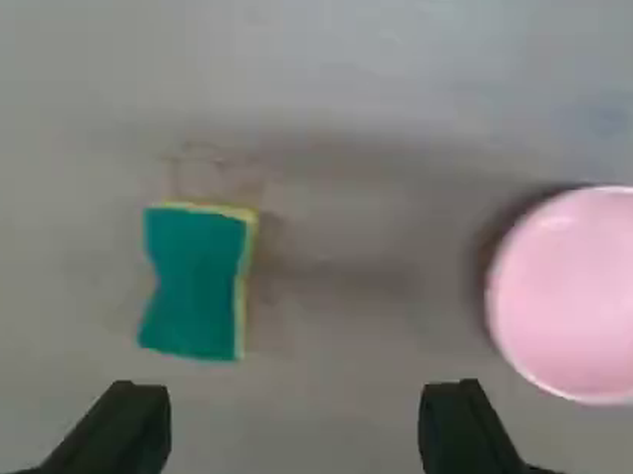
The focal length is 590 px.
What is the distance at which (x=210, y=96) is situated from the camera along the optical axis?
38.6 cm

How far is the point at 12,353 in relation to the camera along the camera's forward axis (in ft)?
1.481

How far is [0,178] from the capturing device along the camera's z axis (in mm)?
414

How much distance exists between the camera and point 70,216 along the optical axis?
0.418 metres

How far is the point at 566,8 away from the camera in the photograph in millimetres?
352

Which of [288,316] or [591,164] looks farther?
[288,316]

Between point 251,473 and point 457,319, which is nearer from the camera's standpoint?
point 457,319

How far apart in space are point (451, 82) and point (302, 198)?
4.87 inches

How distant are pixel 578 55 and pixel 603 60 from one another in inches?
0.62

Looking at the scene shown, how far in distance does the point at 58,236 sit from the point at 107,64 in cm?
12.7

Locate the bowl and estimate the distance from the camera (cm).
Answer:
[609, 295], 38.2 cm

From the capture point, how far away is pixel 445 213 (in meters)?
0.394

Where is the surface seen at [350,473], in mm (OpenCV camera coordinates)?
(26, 179, 454)

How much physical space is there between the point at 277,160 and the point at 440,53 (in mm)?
126

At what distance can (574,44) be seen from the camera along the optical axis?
35.7 cm

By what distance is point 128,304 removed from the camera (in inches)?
17.01

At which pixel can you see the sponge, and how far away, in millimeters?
[197, 281], 399 millimeters

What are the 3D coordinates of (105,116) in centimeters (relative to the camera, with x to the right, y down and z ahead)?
(-14.1, -8.2, 39.6)

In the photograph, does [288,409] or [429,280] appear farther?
[288,409]
